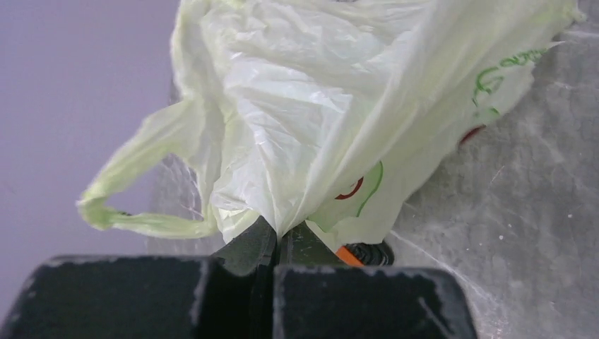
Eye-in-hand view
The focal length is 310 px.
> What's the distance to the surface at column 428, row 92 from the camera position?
153 millimeters
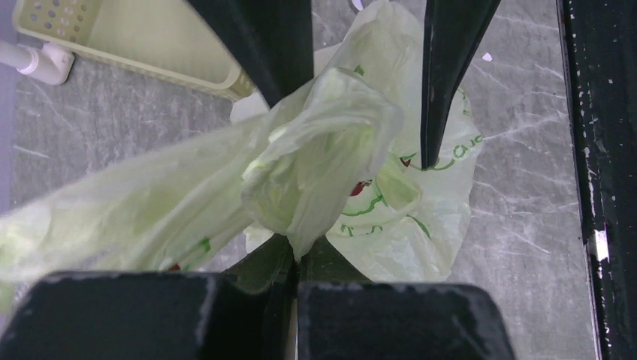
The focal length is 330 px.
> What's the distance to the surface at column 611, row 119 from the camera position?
322 millimeters
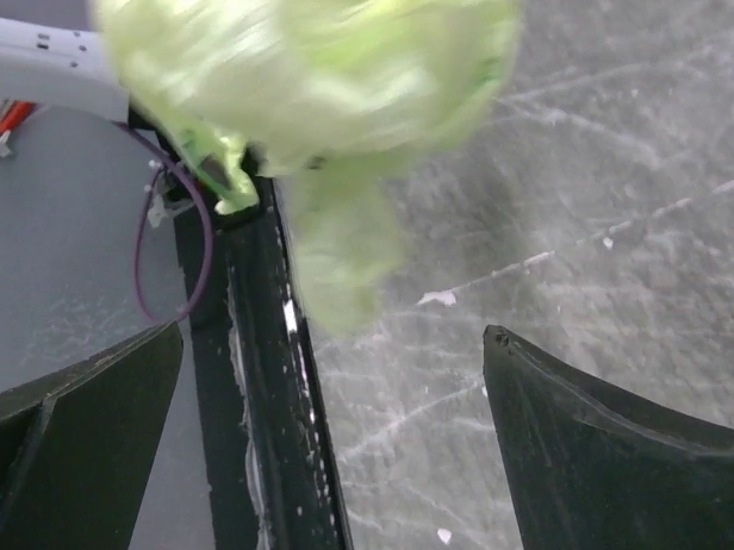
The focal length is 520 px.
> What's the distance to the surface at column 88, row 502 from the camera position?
98 millimeters
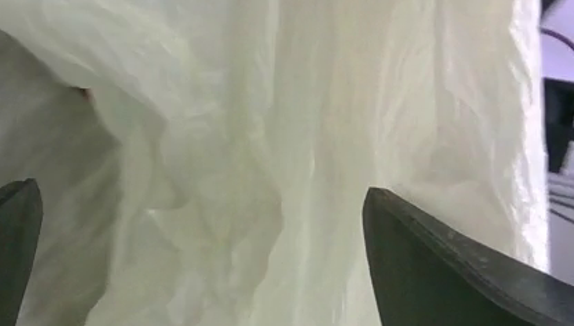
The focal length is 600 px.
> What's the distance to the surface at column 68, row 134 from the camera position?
190 millimeters
